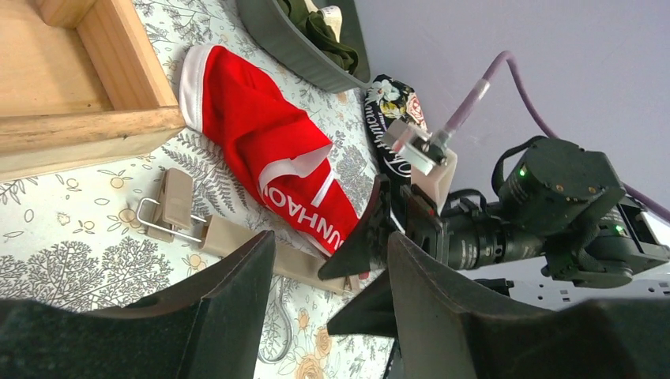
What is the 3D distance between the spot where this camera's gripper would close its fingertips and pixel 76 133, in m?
0.143

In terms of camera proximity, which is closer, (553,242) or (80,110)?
(80,110)

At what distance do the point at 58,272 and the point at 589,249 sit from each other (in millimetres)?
389

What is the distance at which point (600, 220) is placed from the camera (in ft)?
0.871

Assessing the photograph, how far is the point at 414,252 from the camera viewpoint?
0.113 meters

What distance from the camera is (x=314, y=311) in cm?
36.4

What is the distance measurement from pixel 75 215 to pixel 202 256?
9.3cm

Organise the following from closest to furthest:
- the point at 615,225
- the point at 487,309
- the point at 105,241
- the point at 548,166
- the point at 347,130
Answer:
the point at 487,309 < the point at 105,241 < the point at 548,166 < the point at 615,225 < the point at 347,130

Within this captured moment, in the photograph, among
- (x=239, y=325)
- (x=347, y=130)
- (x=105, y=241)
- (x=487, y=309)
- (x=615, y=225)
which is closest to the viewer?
(x=487, y=309)

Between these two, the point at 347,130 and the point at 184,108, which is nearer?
the point at 184,108

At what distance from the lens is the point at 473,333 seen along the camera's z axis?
0.183 feet

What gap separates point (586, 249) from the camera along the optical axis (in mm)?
289

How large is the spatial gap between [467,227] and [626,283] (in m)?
0.148

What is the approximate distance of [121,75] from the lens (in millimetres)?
229

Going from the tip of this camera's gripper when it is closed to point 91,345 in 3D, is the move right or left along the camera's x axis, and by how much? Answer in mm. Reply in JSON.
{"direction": "left", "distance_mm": 29}

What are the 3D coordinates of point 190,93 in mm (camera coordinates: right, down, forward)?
(-130, -88, 300)

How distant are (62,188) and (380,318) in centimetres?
24.0

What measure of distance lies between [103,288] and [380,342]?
34.8 centimetres

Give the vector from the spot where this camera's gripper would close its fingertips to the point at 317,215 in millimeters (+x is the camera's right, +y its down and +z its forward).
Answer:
(-19, 7, 236)

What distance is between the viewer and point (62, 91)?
21.9cm

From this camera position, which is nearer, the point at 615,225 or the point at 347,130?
the point at 615,225

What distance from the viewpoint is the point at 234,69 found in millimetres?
319

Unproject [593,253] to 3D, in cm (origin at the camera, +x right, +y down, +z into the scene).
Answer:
(22.0, 5.2, 28.7)

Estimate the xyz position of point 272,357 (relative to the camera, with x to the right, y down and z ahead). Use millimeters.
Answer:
(-57, 146, 299)

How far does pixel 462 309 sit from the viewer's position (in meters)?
0.066

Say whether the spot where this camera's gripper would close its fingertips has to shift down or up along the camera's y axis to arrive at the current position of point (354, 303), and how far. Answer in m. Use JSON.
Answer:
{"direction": "down", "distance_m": 0.069}

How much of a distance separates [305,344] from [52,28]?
1.074 ft
